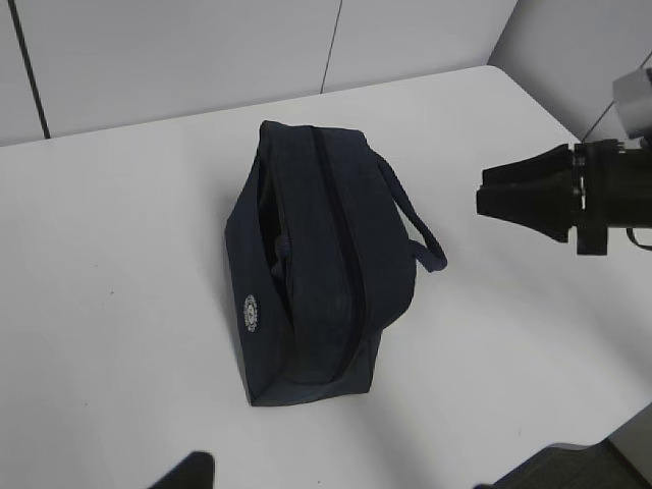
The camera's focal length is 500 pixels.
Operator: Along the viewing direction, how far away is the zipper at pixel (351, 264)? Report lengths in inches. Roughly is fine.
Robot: 16
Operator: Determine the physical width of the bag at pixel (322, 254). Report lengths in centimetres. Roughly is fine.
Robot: 22
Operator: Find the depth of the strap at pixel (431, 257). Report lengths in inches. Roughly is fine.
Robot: 18
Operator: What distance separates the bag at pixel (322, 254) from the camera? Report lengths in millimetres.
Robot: 393
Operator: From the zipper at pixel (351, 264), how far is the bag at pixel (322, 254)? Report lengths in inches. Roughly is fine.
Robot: 1
